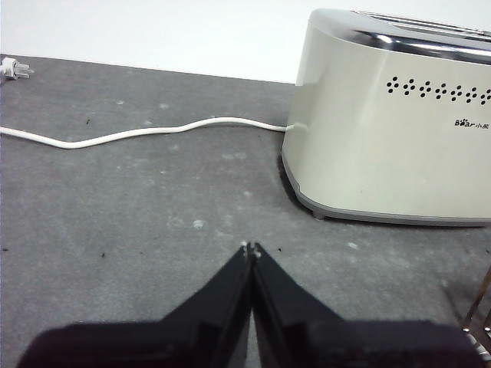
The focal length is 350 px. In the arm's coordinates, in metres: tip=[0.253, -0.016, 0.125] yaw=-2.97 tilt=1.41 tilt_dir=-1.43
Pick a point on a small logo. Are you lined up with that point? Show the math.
Small logo: pixel (469, 125)
Where the gripper would land if it went straight down: below the image
Offset right in the image ≈ 0.184 m
Offset up in the image ≈ 0.176 m
Image right, in the arm's axes = (cos(yaw), sin(yaw)) = (cos(-2.97), sin(-2.97)) = (-0.985, -0.171)
Image up, in the arm's axes = (-sin(yaw), cos(yaw)) = (0.171, -0.985)
Move = offset right · image right + offset up · image up = 0.184 · (-0.985, -0.171) + 0.176 · (0.171, -0.985) = (-0.151, -0.205) m
Goal = tip + move = (0.253, -0.016) + (-0.151, -0.205) = (0.102, -0.221) m
Distance to move = √((-0.151)² + (-0.205)²) = 0.255 m
Lined up (within 0.02 m)? 0.255 ≥ 0.02, so no
